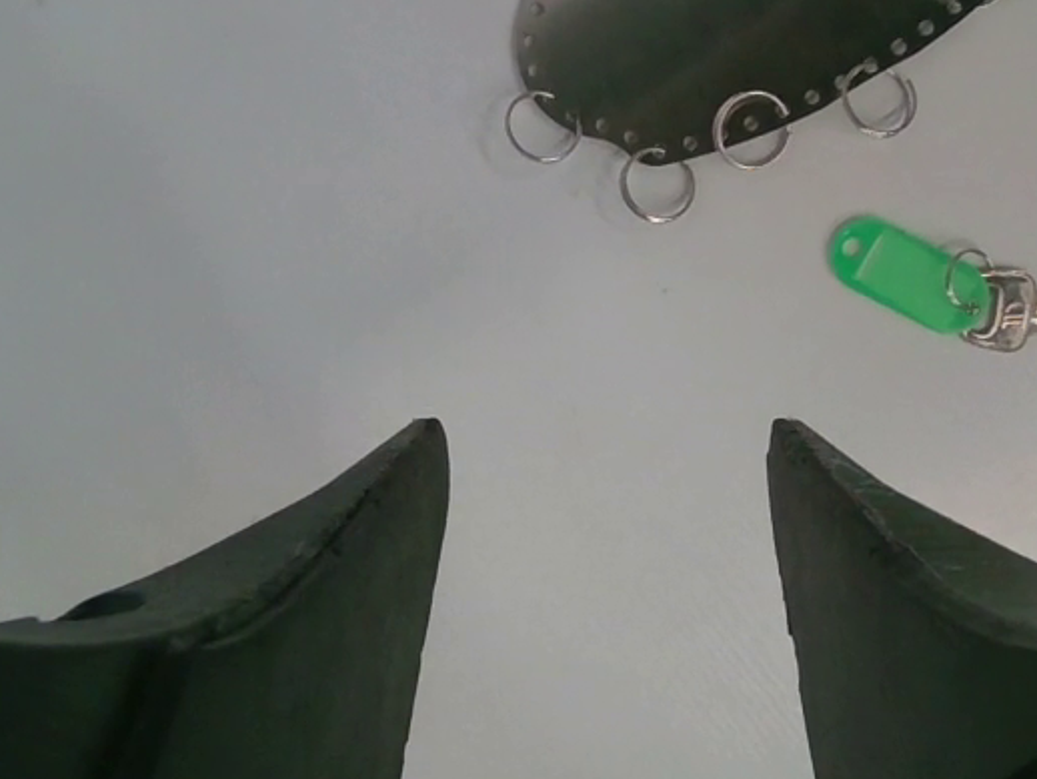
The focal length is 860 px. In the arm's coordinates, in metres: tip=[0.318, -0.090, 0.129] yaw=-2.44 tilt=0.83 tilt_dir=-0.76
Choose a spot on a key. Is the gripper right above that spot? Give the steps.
Key: pixel (1025, 313)
Where the gripper would land: (656, 366)
Gap right in the image ≈ 0.111 m
Gap up in the image ≈ 0.016 m
Image right, in the arm's axes = (cos(yaw), sin(yaw)) = (cos(-2.44), sin(-2.44)) = (-0.764, -0.645)
Image up, in the arm's axes = (-sin(yaw), cos(yaw)) = (0.645, -0.764)
Move = gap right · image right + gap up · image up = 0.111 · (-0.764, -0.645) + 0.016 · (0.645, -0.764) = (-0.074, -0.084) m
Target = tip + move = (0.318, -0.090) + (-0.074, -0.084) = (0.244, -0.174) m
Length of the move = √((-0.074)² + (-0.084)²) = 0.112 m
Lined up (within 0.02 m)? 0.112 ≥ 0.02, so no
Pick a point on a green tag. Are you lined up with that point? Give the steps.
Green tag: pixel (889, 267)
Where the gripper would land: (656, 366)
Gap right in the image ≈ 0.071 m
Gap up in the image ≈ 0.031 m
Image right, in the arm's axes = (cos(yaw), sin(yaw)) = (cos(-2.44), sin(-2.44)) = (-0.764, -0.645)
Image up, in the arm's axes = (-sin(yaw), cos(yaw)) = (0.645, -0.764)
Move = gap right · image right + gap up · image up = 0.071 · (-0.764, -0.645) + 0.031 · (0.645, -0.764) = (-0.034, -0.069) m
Target = tip + move = (0.318, -0.090) + (-0.034, -0.069) = (0.284, -0.159) m
Length of the move = √((-0.034)² + (-0.069)²) = 0.077 m
Lined up (within 0.02 m)? 0.077 ≥ 0.02, so no
